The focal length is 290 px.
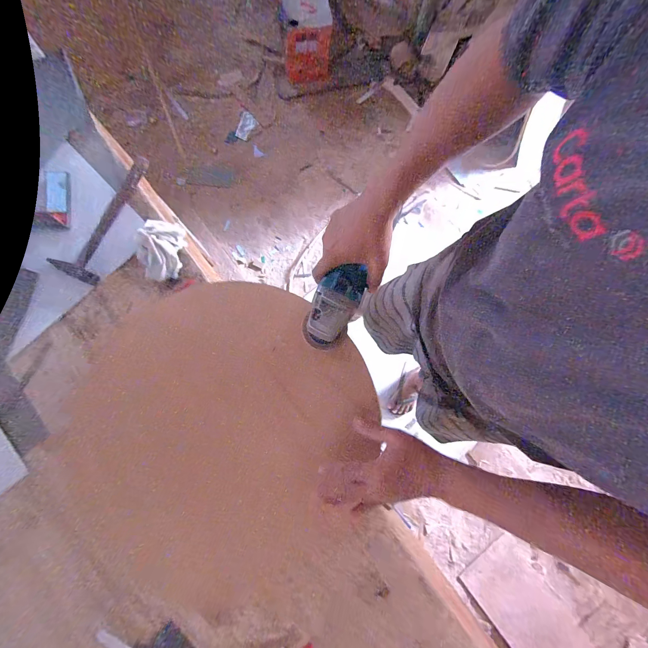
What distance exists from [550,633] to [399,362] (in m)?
1.151

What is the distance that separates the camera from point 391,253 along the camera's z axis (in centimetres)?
147.4

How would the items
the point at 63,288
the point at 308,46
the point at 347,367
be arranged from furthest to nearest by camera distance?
the point at 308,46 → the point at 63,288 → the point at 347,367

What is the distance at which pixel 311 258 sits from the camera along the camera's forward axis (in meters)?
1.412

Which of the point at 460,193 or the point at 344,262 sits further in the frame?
the point at 460,193

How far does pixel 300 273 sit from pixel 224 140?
32.61 inches

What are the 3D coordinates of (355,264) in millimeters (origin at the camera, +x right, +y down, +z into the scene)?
(45, -84, 415)

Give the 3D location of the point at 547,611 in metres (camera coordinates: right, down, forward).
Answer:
(0.879, 1.129, 1.148)

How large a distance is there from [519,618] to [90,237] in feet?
6.176

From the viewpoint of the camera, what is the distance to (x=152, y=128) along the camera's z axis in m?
1.408

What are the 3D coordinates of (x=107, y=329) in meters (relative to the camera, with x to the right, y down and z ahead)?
(-0.424, 0.011, 0.572)

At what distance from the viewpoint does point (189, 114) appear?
1448 millimetres

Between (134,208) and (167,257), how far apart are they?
0.146m

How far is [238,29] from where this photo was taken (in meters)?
1.321

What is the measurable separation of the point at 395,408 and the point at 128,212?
1.140 metres

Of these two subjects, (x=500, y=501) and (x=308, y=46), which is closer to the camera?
(x=500, y=501)

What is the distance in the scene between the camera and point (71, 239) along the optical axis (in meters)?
0.570

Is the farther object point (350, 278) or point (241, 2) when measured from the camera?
point (241, 2)

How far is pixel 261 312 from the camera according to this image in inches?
21.00

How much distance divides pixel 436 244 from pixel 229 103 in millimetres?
1257

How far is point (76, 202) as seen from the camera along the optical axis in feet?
1.880

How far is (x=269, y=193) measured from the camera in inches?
60.41

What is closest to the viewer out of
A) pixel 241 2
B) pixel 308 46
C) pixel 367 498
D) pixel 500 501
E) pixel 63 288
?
pixel 500 501
